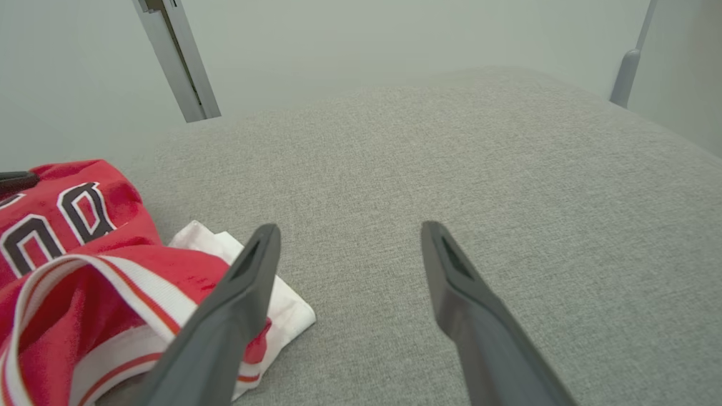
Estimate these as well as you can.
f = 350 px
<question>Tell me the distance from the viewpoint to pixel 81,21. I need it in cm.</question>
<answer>58.1 cm</answer>
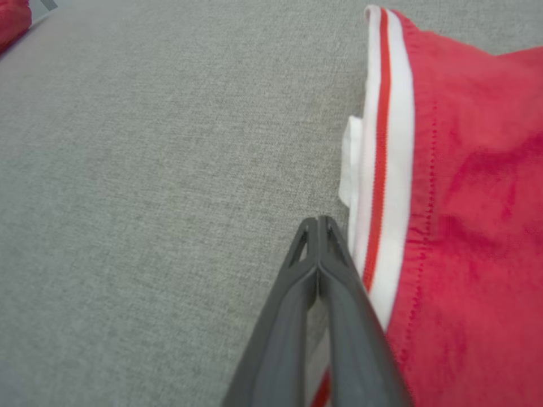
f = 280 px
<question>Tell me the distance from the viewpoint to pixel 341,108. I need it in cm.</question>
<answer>13.3 cm</answer>
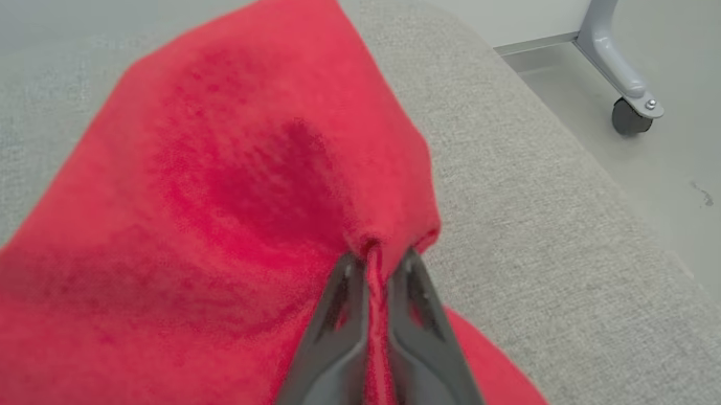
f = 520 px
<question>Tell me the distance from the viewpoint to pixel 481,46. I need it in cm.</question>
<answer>35.9 cm</answer>
